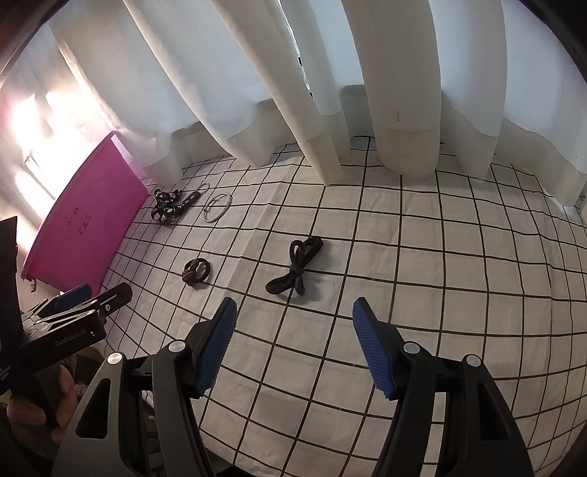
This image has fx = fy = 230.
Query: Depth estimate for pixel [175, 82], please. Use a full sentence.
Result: Pixel [175, 82] is at a depth of 21.8 centimetres.
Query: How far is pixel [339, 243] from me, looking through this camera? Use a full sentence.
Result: The camera depth at pixel [339, 243] is 22.5 centimetres.
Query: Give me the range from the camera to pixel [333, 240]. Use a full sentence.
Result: The distance between the lens and pixel [333, 240] is 22.9 centimetres.
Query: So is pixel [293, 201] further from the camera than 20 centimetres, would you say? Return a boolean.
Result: True
